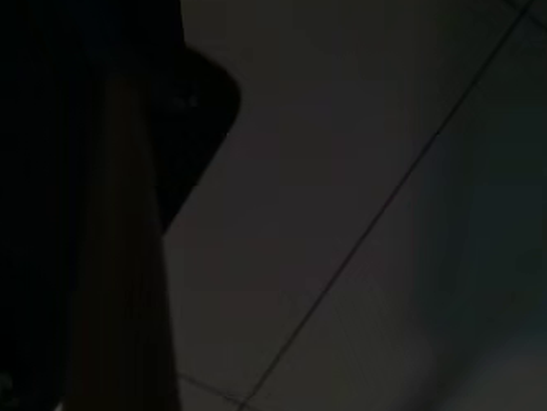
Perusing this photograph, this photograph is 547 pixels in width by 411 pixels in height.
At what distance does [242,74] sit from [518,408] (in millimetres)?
583

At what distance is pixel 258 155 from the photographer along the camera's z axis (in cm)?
73.1

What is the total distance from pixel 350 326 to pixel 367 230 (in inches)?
5.29

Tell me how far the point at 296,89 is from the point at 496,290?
366 millimetres

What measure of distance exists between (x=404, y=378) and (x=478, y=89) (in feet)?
1.295

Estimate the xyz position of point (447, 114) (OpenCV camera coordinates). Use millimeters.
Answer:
(194, -102, 708)

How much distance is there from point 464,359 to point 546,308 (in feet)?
0.412

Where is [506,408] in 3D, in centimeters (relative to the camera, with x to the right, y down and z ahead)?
(31.7, 27.6, 87.3)

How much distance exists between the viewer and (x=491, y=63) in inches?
26.80

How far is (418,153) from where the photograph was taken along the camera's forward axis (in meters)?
0.730

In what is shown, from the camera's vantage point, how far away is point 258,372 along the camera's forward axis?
854mm

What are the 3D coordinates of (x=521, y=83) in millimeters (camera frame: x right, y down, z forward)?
(273, -135, 691)

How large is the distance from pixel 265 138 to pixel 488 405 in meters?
0.480

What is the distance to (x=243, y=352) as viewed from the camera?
84.3 centimetres

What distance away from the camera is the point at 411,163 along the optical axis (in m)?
0.736

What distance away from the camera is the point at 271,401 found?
0.871 meters

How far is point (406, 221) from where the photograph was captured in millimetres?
769

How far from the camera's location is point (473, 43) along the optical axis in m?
0.672
